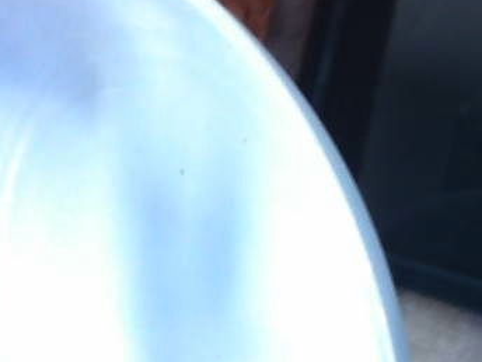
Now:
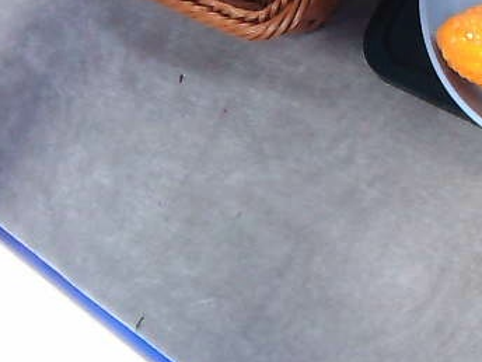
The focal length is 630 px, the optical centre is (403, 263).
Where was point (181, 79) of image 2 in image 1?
hidden
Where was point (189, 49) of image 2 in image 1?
hidden
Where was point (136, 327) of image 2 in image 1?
out of view
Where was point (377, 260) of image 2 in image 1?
out of view
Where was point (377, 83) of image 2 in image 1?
hidden
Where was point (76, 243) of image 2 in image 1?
out of view
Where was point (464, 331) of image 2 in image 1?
out of view
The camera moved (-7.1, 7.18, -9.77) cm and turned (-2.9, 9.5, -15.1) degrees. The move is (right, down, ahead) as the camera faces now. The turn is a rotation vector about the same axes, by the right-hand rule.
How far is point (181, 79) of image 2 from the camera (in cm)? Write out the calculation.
Same point in image 1: hidden, so can't triangulate
Depth by eye ≈ 41.7 cm
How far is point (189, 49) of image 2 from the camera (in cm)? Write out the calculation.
Same point in image 1: hidden, so can't triangulate
Depth by eye ≈ 41.8 cm
